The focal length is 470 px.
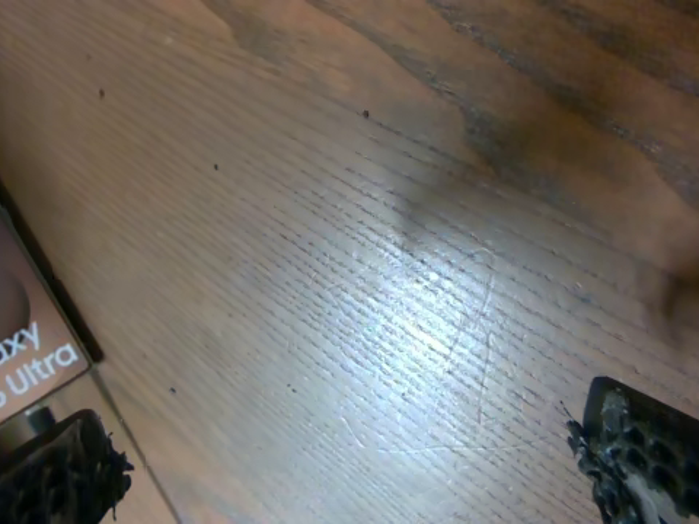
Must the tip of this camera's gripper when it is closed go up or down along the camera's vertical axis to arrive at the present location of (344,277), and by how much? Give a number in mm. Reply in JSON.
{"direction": "up", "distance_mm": 29}

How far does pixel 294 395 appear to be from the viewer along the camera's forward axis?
180 mm

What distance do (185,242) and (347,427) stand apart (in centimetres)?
9.4

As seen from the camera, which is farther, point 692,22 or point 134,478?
point 134,478

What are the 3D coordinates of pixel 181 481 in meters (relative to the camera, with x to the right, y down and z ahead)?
(-0.086, 0.112, 0.237)

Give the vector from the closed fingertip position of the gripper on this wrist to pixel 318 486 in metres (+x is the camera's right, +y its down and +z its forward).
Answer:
(-0.008, 0.056, 0.095)

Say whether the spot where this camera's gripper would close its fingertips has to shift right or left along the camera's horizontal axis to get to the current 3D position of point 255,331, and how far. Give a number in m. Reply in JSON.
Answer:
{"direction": "left", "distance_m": 0.032}

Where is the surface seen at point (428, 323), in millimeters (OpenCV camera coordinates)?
(24, 19, 144)

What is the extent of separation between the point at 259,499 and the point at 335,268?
125mm

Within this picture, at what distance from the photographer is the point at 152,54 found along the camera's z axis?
0.17 metres

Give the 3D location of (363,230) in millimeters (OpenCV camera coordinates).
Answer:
(4, -10, 145)

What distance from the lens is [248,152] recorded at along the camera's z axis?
157 millimetres

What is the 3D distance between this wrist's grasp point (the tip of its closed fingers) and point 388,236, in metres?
0.07

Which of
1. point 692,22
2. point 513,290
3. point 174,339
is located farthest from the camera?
point 174,339

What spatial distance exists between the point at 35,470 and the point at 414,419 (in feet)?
0.37

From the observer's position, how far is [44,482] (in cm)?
7.2

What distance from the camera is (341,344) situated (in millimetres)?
162

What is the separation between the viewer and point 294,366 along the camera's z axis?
6.93 inches

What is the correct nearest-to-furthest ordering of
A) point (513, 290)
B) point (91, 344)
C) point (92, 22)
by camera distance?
point (513, 290) → point (92, 22) → point (91, 344)

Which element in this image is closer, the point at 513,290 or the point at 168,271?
the point at 513,290

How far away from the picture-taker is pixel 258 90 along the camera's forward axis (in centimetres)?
14.8

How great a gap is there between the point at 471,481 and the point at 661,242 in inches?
3.64

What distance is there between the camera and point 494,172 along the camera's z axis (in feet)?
0.40

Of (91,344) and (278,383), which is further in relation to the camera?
(91,344)

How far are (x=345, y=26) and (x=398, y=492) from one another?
0.15 metres

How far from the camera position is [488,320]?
0.14 metres

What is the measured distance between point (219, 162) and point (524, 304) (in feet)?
0.36
